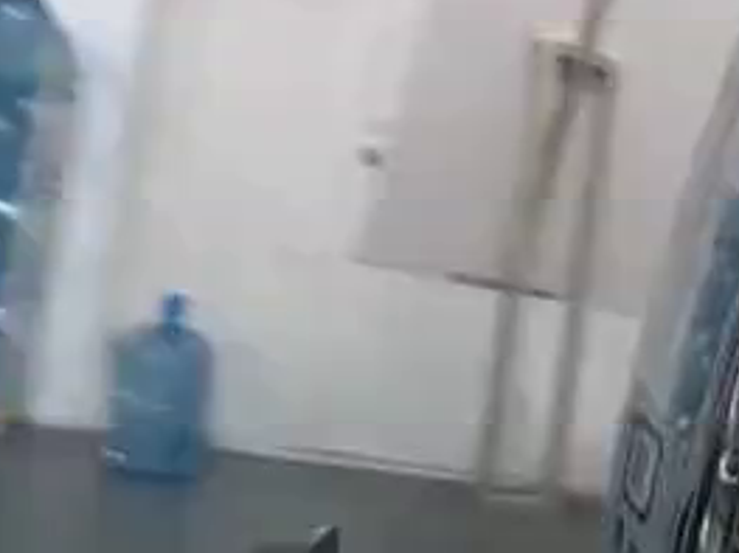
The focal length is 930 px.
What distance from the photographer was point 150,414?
2303 mm

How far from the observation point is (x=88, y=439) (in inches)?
102.36

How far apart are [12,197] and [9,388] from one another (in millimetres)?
486

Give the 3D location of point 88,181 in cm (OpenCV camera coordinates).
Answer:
(-71.5, -24.2, 251.0)

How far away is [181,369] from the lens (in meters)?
2.35

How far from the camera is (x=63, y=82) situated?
95.88 inches

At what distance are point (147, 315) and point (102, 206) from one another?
305 millimetres

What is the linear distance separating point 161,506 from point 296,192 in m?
0.89

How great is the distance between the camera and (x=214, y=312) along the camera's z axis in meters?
2.56

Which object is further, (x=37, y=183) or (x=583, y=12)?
(x=37, y=183)

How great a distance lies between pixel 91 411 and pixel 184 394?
349 mm

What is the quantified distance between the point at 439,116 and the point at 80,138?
4.902 ft

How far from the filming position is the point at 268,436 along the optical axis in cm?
260.5

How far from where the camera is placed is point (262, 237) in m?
2.55

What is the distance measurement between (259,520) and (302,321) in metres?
0.62

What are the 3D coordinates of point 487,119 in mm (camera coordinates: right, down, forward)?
(162, -213, 1270)

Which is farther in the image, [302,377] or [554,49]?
[302,377]

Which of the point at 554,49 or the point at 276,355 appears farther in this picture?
the point at 276,355

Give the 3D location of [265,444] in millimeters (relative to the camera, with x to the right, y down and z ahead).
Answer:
(-283, 469, 2609)

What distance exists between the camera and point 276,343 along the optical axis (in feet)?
8.46

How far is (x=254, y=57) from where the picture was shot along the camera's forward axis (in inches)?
98.80
